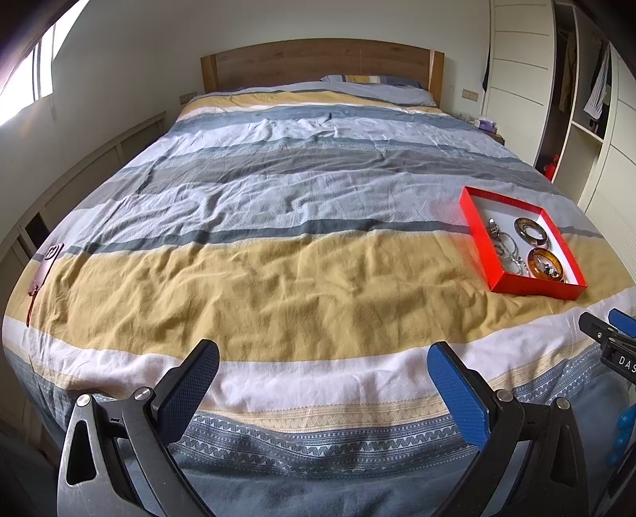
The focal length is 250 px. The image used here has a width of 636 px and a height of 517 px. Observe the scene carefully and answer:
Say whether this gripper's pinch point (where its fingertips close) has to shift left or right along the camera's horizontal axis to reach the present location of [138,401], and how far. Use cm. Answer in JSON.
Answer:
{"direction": "left", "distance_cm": 6.0}

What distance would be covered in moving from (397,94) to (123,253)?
1.694 metres

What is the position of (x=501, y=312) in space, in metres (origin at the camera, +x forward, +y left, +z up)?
(0.235, -0.213, -0.050)

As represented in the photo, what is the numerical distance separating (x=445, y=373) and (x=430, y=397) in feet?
0.367

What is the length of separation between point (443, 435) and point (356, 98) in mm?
1555

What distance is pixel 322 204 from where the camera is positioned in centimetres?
37.5

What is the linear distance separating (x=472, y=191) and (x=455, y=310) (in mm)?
257

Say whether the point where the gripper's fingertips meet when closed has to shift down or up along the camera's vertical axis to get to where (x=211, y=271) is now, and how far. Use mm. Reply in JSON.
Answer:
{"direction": "up", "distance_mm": 34}

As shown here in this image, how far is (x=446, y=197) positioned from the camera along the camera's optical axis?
0.404 meters

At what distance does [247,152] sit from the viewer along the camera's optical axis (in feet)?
1.860

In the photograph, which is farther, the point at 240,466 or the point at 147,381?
the point at 147,381

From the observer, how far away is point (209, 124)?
945mm

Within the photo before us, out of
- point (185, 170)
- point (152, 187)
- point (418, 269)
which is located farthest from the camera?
point (185, 170)

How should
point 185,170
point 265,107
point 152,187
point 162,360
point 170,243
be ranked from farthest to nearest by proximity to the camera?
point 265,107 > point 185,170 > point 152,187 > point 170,243 > point 162,360

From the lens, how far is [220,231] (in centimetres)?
33.8

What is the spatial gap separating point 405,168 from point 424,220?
20.3 cm

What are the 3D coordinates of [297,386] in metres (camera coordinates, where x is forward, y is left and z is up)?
(0.183, 0.021, -0.093)

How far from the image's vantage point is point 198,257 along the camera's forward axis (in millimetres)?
300

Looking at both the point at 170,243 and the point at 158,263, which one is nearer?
the point at 158,263

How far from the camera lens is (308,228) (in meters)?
0.333

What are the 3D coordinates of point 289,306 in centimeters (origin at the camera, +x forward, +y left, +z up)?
(23.4, 3.3, -3.4)

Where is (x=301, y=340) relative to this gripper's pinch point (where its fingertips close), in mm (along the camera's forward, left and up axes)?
(85, 20, -28)

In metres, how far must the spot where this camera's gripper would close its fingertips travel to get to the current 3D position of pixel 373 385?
0.085

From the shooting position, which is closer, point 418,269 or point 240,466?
point 240,466

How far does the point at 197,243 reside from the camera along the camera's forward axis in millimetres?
320

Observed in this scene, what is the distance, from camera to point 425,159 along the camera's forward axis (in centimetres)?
53.9

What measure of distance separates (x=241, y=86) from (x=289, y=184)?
1670 mm
